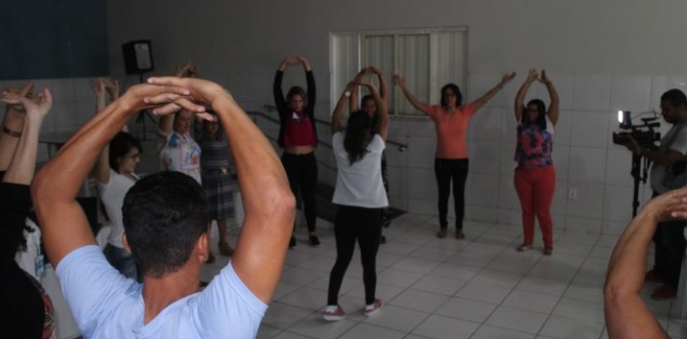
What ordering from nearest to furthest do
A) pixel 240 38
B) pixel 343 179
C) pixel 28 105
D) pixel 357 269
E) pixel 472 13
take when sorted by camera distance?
1. pixel 28 105
2. pixel 343 179
3. pixel 357 269
4. pixel 472 13
5. pixel 240 38

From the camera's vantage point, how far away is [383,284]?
5.13 m

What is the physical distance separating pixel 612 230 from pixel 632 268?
5.38 m

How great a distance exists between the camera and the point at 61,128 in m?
8.72

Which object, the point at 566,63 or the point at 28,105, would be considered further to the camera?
the point at 566,63

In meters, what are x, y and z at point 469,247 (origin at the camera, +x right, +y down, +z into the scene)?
(1.22, 0.75, 6.15)

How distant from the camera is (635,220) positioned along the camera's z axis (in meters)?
1.48

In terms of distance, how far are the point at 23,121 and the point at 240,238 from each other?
4.18 feet

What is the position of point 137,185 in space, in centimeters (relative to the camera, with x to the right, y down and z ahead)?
(-45, 4, 138)

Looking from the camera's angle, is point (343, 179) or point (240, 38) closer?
point (343, 179)

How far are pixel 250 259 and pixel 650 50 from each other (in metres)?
5.77

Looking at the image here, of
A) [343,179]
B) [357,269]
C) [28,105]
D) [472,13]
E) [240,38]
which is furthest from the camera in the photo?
[240,38]

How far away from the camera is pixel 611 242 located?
6.20m

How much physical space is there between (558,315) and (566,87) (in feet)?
9.04

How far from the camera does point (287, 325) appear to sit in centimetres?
431

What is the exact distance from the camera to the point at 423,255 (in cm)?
589

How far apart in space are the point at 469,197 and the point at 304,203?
1967 millimetres

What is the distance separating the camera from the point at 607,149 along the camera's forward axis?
630cm

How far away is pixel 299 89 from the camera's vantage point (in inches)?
238

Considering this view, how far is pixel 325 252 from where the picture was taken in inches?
238

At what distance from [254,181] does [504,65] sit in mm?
5790

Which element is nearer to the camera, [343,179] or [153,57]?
[343,179]

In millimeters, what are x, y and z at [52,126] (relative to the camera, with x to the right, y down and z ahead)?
(-3979, -590, 8631)
